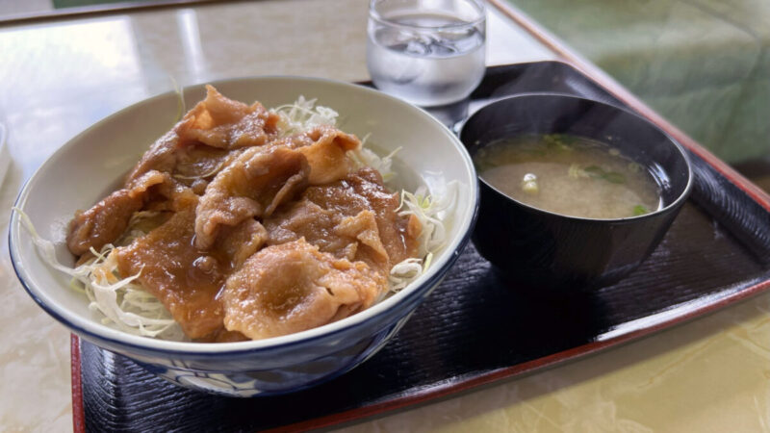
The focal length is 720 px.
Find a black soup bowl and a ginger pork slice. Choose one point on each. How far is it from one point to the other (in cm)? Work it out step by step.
Black soup bowl: pixel (562, 235), depth ≈ 30.7 cm
Ginger pork slice: pixel (295, 291), depth ≈ 27.0 cm
Gap across the image ≈ 11.0 cm
Depth gap = 30.7 - 27.0 = 3.7 cm
Distance = sqrt(gap across the image^2 + depth gap^2) = sqrt(11.0^2 + 3.7^2) = 11.6 cm
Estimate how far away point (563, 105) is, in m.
0.384
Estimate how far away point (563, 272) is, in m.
0.320
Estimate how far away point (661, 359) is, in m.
0.321
